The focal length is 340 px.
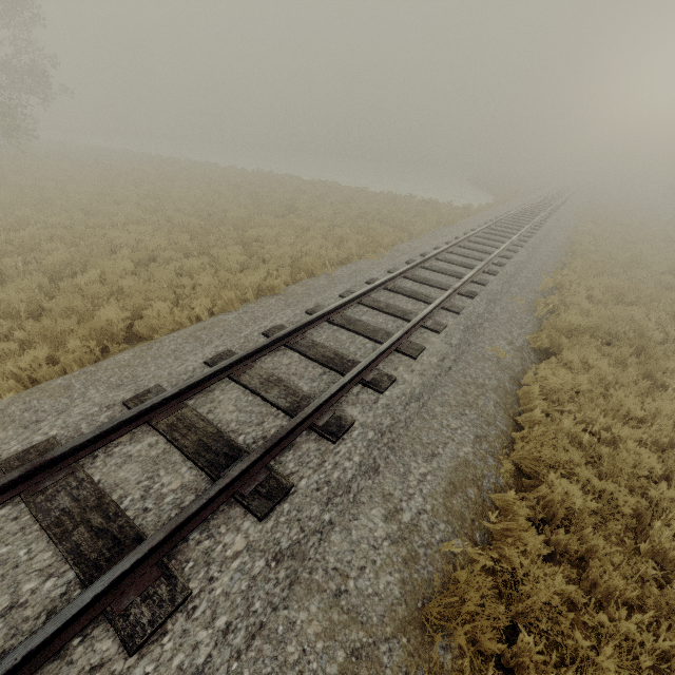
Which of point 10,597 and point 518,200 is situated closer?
point 10,597

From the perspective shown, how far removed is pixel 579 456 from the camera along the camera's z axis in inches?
193

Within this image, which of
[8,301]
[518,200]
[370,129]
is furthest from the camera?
[370,129]

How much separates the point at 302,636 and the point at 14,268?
987 centimetres

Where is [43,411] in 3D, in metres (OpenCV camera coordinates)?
(-3.76, 0.95, 4.32)

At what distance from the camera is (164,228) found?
12688mm

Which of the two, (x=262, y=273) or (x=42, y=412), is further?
(x=262, y=273)

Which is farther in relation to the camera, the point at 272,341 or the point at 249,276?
the point at 249,276

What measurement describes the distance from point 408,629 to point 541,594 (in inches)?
49.9

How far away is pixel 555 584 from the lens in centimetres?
317

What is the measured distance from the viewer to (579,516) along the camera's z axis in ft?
13.3

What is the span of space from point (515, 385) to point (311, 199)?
17651 mm

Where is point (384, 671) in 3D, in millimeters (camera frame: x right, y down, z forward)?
(356, 2534, 2562)

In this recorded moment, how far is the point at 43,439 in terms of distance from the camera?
150 inches

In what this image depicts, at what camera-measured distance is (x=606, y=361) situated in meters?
7.51

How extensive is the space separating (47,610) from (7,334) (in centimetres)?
587

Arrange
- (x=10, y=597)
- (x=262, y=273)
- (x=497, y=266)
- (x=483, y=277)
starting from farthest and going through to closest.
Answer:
(x=497, y=266), (x=483, y=277), (x=262, y=273), (x=10, y=597)

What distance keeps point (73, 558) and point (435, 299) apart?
300 inches

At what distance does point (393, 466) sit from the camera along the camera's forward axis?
4121 mm

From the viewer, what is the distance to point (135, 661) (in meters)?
2.33
